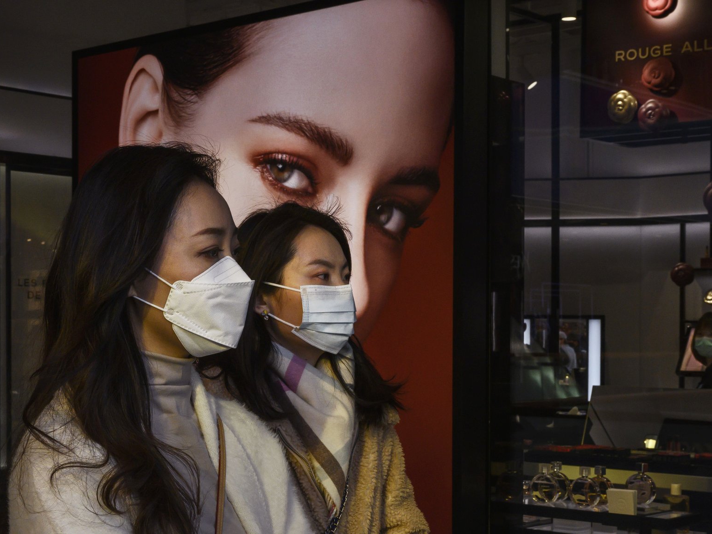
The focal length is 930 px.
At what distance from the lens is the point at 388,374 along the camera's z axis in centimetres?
348

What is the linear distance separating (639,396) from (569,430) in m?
0.27

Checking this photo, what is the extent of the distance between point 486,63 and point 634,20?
528mm

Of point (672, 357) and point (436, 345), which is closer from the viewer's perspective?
point (672, 357)

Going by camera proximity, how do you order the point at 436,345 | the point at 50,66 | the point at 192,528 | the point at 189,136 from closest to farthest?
the point at 192,528 → the point at 436,345 → the point at 189,136 → the point at 50,66

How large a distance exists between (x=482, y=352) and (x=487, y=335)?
6cm

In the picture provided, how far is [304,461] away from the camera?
7.87 feet

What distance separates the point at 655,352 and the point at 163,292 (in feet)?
5.27

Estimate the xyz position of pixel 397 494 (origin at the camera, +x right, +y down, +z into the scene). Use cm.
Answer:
(12, 65, 267)

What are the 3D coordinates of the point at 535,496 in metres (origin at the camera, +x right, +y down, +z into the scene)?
(0.60, 0.77, 3.15)

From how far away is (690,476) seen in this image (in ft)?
9.19

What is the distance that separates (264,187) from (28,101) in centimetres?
179

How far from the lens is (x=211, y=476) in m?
1.96

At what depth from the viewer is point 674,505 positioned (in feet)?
9.31

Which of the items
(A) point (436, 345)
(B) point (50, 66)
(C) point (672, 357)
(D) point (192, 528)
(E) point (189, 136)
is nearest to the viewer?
(D) point (192, 528)

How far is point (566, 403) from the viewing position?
10.1ft

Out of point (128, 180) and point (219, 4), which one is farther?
point (219, 4)

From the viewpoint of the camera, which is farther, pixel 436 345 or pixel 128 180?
pixel 436 345

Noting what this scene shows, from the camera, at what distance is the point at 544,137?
3.15m

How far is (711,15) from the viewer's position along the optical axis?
9.27 ft

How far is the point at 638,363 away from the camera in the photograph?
2887mm

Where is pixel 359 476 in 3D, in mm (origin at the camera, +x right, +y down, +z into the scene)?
(8, 579, 2579)

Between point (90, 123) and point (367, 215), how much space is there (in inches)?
66.5
